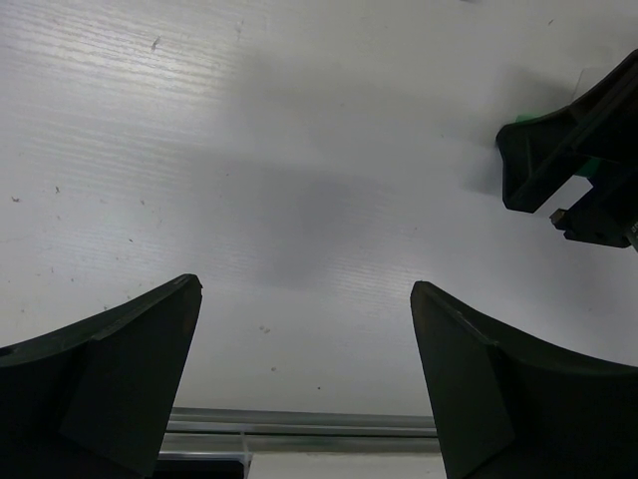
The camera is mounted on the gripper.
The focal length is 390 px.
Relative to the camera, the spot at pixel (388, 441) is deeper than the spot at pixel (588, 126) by 191 millimetres.
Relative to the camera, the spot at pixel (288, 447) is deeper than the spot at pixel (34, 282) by 95 millimetres.
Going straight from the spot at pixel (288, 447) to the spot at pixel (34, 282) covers 250 millimetres.
